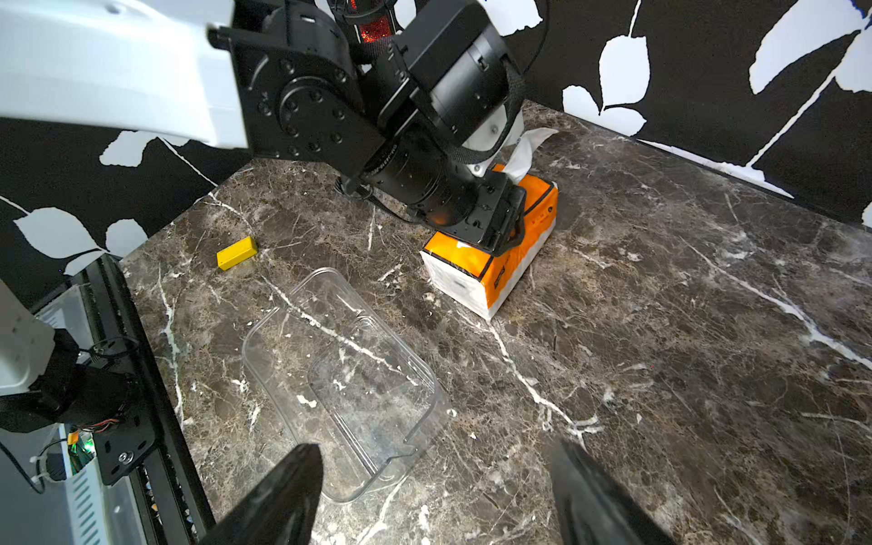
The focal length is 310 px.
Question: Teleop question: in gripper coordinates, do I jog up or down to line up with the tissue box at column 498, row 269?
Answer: Down

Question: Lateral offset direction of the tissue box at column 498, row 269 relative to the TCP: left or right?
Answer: Right

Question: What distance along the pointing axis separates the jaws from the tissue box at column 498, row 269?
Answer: 24.1 centimetres

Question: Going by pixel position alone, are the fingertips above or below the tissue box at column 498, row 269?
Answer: Below

